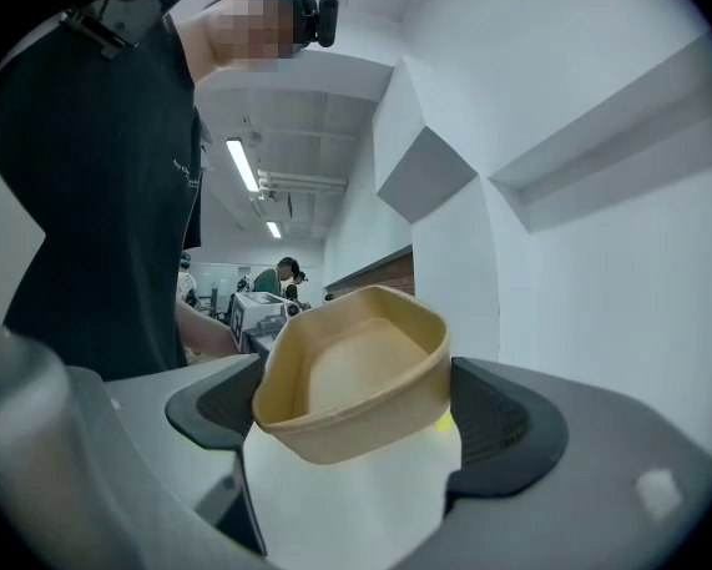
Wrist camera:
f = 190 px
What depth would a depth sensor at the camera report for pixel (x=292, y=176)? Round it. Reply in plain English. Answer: The camera is separated from pixel (x=292, y=176) by 94 in.
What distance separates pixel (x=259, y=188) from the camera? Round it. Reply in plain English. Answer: The camera sees pixel (x=259, y=188) at a depth of 102 in.
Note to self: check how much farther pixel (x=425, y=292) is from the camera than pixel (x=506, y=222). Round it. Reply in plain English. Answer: Pixel (x=425, y=292) is more remote from the camera than pixel (x=506, y=222) by 11 in.
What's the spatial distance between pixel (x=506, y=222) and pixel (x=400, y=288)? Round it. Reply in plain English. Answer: From pixel (x=506, y=222) to pixel (x=400, y=288) it is 36 in.
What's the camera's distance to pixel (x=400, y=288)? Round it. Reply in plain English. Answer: Pixel (x=400, y=288) sits 52 in from the camera.
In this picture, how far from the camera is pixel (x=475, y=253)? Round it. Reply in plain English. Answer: The estimated depth of pixel (x=475, y=253) from the camera is 18 in.
